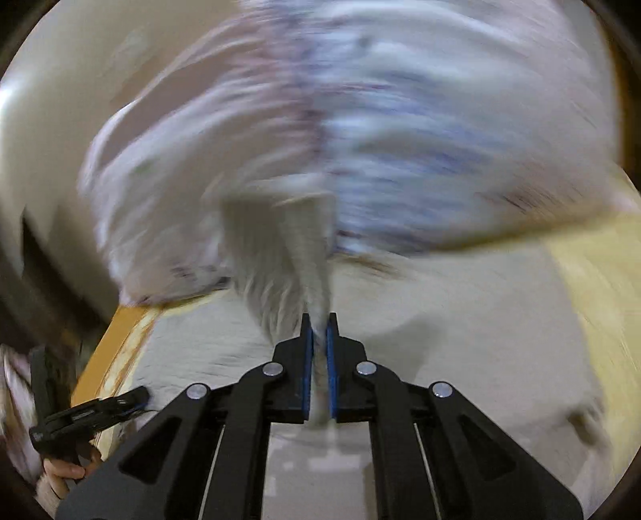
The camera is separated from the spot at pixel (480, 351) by 0.138 meters.
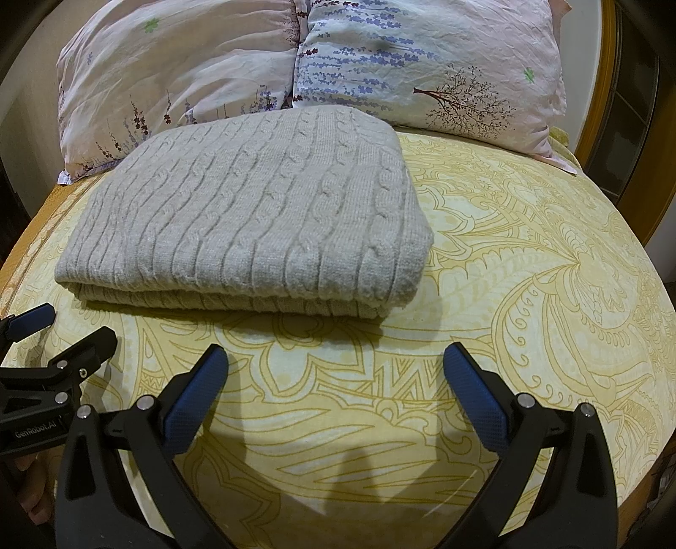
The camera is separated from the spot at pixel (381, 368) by 0.106 meters.
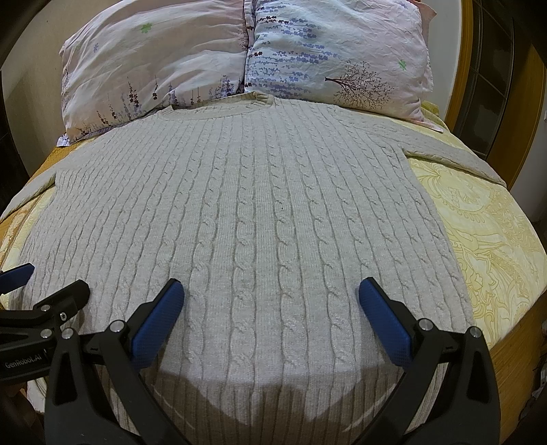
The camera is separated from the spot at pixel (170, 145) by 0.210 meters.
